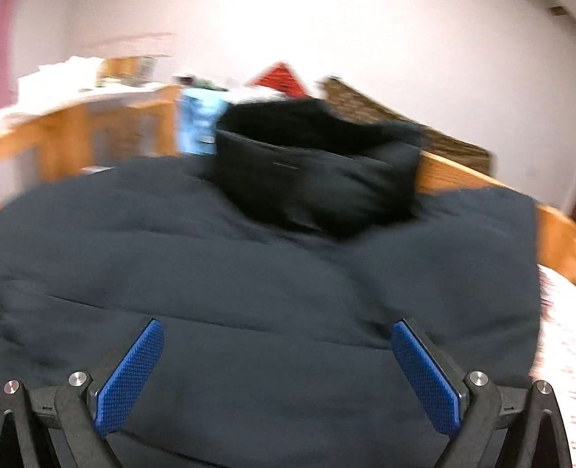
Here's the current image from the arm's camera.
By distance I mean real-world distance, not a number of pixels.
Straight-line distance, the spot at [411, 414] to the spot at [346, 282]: 4.6in.
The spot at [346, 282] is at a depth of 8.5in.
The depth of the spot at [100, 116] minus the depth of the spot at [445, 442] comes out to 14.5in.
